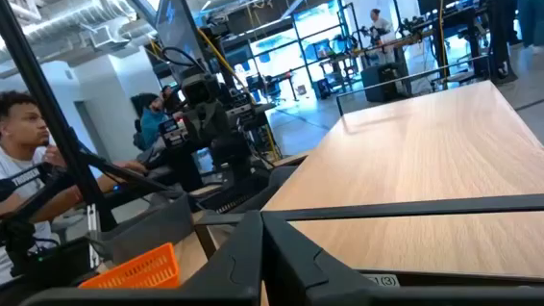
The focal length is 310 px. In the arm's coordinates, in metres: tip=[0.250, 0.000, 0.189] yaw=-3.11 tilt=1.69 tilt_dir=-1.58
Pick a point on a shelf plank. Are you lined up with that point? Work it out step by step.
Shelf plank: at (419, 146)
Spot straight below the gripper: below the image
Gap right in the image ≈ 0.168 m
Gap up in the image ≈ 0.215 m
Image right, in the arm's axes = (cos(yaw), sin(yaw)) = (cos(-3.11), sin(-3.11)) = (-1.000, -0.032)
Image up, in the arm's axes = (-sin(yaw), cos(yaw)) = (0.032, -1.000)
Move = gap right × image right + gap up × image up = 0.168 × (-1.000, -0.032) + 0.215 × (0.032, -1.000) = (-0.161, -0.220) m
New position = tip + move = (0.250, 0.000) + (-0.161, -0.220) = (0.089, -0.220) m
Distance to move = √((-0.161)² + (-0.220)²) = 0.273 m
Lined up (within 0.02 m)? 0.273 ≥ 0.02, so no
